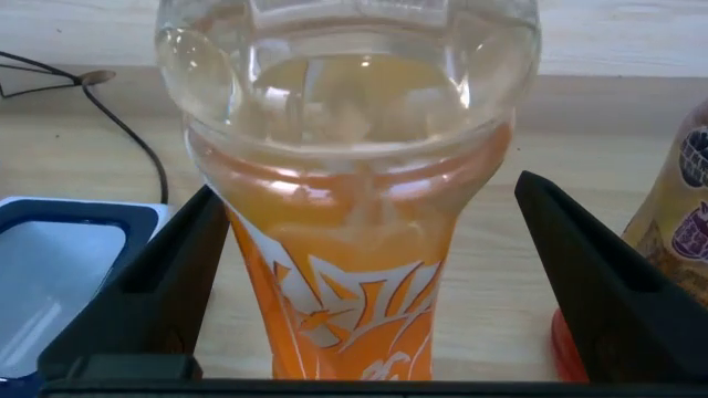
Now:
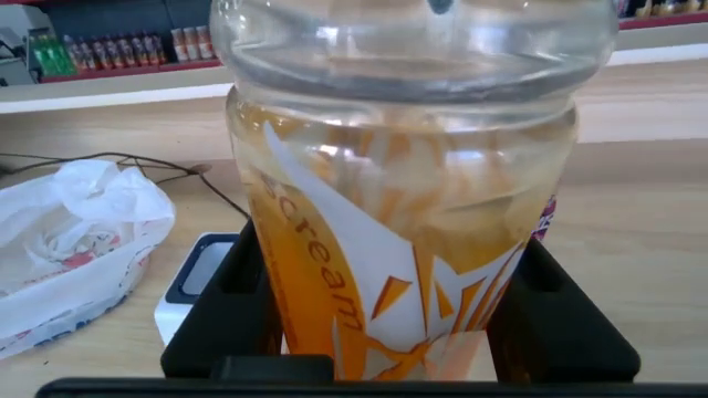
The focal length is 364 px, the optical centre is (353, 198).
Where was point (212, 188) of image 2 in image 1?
[105, 111]
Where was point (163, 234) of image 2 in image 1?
out of view
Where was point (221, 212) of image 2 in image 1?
[114, 149]
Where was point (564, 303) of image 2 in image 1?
on the gripper
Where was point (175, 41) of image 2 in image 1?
out of view
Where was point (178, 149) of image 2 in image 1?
[60, 44]
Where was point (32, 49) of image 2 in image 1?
out of view
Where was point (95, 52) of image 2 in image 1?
out of view
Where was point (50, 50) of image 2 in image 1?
out of view
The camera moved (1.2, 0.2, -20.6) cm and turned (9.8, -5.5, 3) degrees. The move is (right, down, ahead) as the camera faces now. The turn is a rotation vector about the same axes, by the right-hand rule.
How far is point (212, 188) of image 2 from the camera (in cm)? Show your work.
Same point in image 1: (105, 111)
Lens distortion: small
With the camera's turn undone = (105, 111) rotated by (-9.8, 5.5, -3) degrees = (156, 189)
Parallax in x = 156 - 212 = -56 px
Pixels from centre = 156 - 353 = -197 px
Depth = (focal length * move right - pixels from centre * move ahead) / parallax = (364 * 1.2 - (-197) * (-20.6)) / (-56) = (436.8 - 4058.2) / (-56) = -3621.4 / (-56) = 64.7 cm
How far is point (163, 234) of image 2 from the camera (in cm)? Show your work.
Same point in image 1: out of view, so can't triangulate
Estimated depth ≈ 45.9 cm
